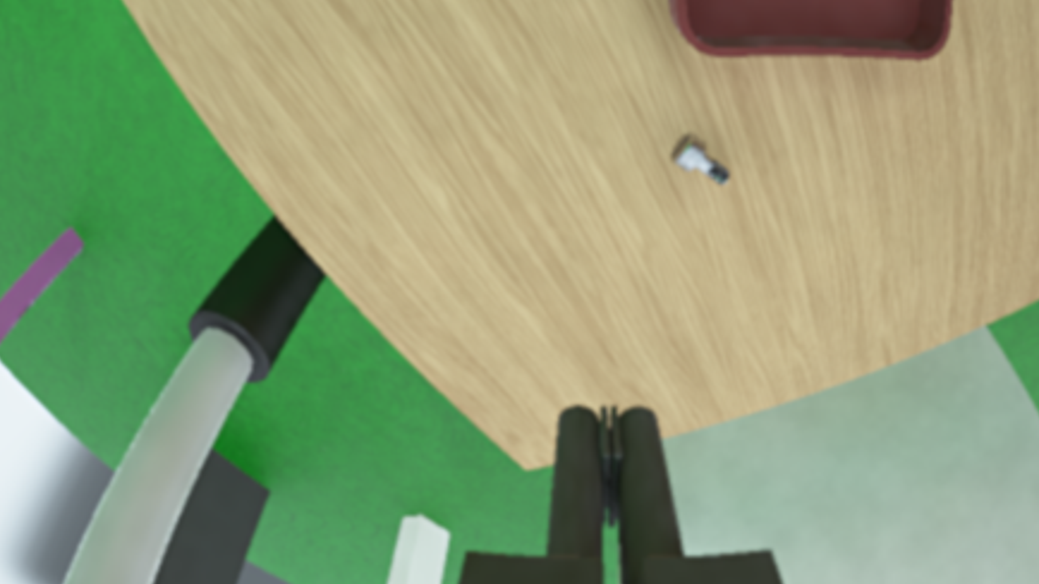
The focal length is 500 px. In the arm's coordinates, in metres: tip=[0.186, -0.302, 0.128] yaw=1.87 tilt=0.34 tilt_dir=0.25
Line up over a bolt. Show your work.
Bolt: at (693, 154)
Spot straight below the gripper: (603, 138)
Error right in the image ≈ 0.045 m
Error up in the image ≈ 0.001 m
Image right, in the arm's axes = (cos(yaw), sin(yaw)) = (cos(1.87), sin(1.87)) = (-0.295, 0.956)
Image up, in the arm's axes = (-sin(yaw), cos(yaw)) = (-0.956, -0.295)
Move = error right · image right + error up · image up = 0.045 · (-0.295, 0.956) + 0.001 · (-0.956, -0.295) = (-0.014, 0.043) m
Goal = tip + move = (0.186, -0.302) + (-0.014, 0.043) = (0.172, -0.259) m
Length of the move = √((-0.014)² + 0.043²) = 0.045 m
Lined up already (within 0.02 m)? 0.045 ≥ 0.02, so no
